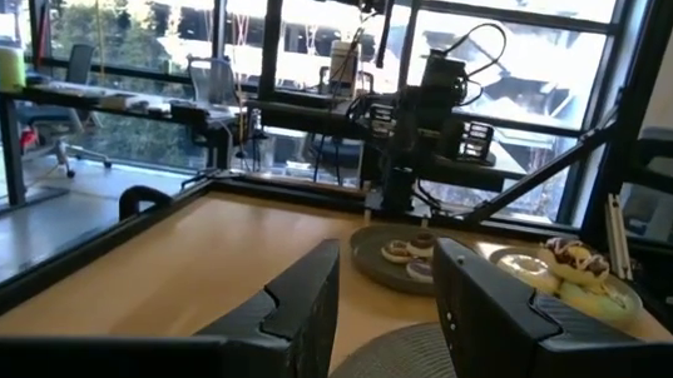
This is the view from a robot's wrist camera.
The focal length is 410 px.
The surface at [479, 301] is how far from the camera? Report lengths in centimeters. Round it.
About 8cm from the camera.
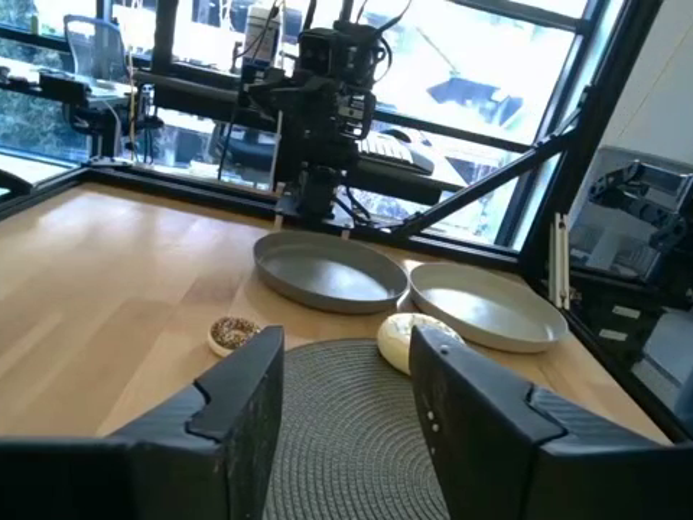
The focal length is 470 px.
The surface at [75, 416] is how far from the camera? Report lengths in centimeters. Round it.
About 29cm from the camera.
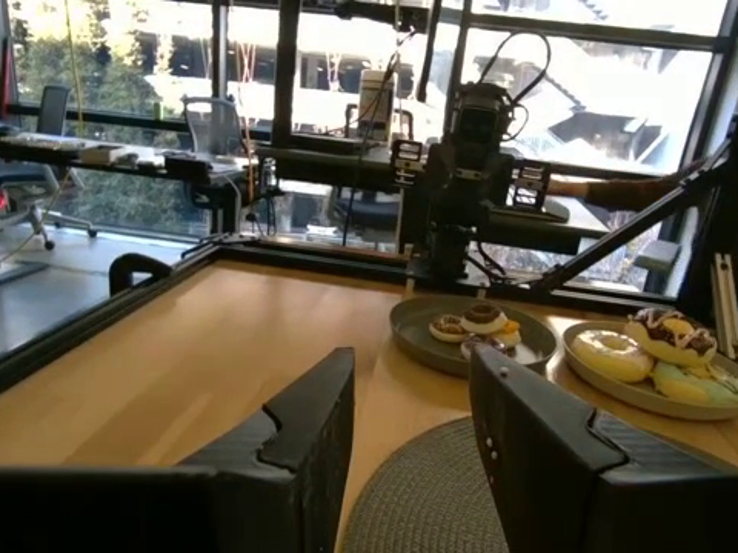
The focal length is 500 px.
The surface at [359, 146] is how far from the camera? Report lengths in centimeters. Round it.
About 134cm from the camera.
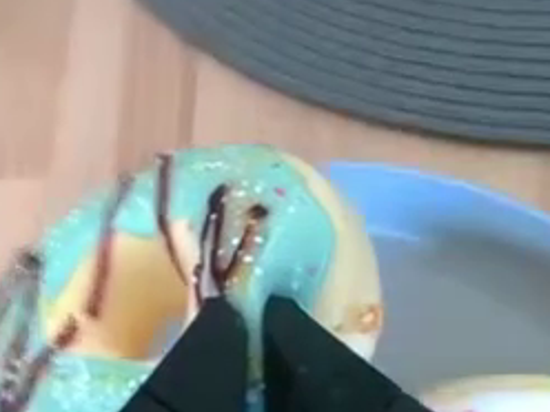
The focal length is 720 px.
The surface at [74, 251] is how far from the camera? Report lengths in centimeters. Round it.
About 13cm from the camera.
